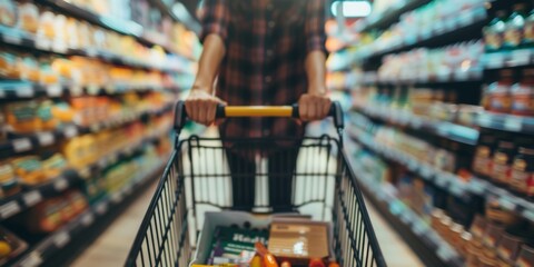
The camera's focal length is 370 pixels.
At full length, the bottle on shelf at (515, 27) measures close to 0.22 m.
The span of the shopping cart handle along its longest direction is 0.56 m.
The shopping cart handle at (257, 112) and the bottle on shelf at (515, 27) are 1.39 m apart.
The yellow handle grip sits 1.24 m from the camera.
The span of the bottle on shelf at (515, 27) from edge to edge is 0.08 m.
